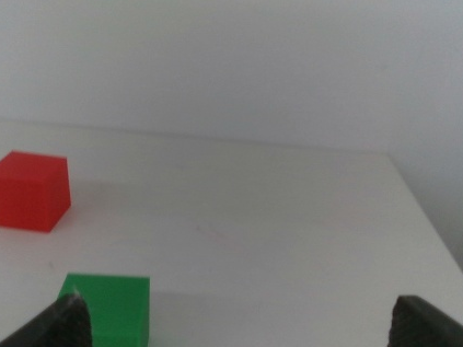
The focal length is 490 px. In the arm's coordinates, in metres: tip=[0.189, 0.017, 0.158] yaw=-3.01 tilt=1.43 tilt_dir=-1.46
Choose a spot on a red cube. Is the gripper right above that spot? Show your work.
Red cube: pixel (25, 181)
Where the gripper would land: below the image
Error right in the image ≈ -0.152 m
Error up in the image ≈ 0.274 m
Image right, in the arm's axes = (cos(yaw), sin(yaw)) = (cos(-3.01), sin(-3.01)) = (-0.991, -0.131)
Image up, in the arm's axes = (-sin(yaw), cos(yaw)) = (0.131, -0.991)
Move = error right × image right + error up × image up = -0.152 × (-0.991, -0.131) + 0.274 × (0.131, -0.991) = (0.187, -0.252) m
Goal = tip + move = (0.189, 0.017) + (0.187, -0.252) = (0.376, -0.235) m
Distance to move = √(0.187² + (-0.252)²) = 0.314 m
Lined up (within 0.02 m)? 0.314 ≥ 0.02, so no
